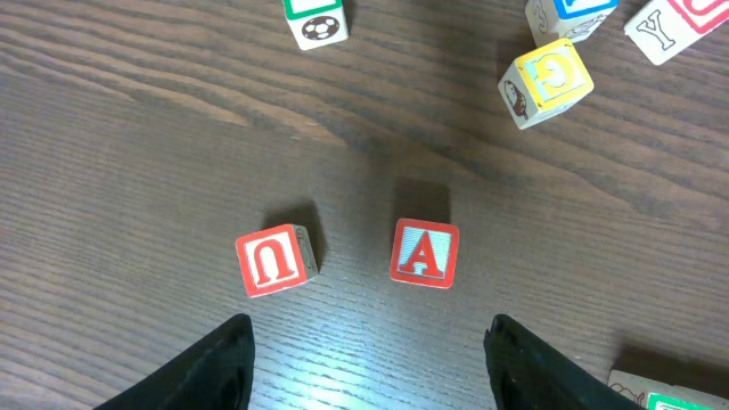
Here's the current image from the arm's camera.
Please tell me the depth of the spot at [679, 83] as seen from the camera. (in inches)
8.1 in

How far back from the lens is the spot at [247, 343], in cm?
9.4 cm

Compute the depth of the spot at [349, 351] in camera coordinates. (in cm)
20.3 cm

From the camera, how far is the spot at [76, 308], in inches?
8.5 in

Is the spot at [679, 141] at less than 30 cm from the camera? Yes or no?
yes

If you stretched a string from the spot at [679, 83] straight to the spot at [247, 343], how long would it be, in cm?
25.6 cm

